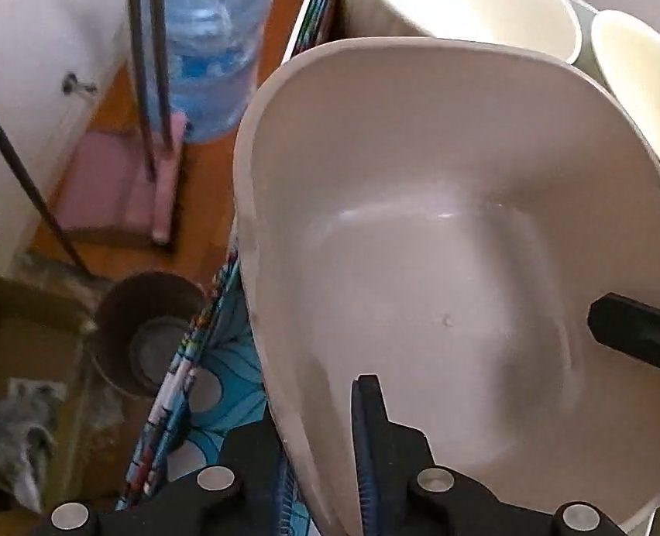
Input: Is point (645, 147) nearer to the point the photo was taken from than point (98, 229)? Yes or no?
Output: yes
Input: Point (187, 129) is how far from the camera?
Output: approx. 37.1 in
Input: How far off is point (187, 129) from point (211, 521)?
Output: approx. 38.5 in
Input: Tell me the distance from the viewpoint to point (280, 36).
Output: approx. 43.6 in
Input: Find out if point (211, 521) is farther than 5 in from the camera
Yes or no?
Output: no
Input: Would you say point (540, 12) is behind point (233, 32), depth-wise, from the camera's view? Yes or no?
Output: no
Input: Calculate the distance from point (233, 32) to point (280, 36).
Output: approx. 17.4 in
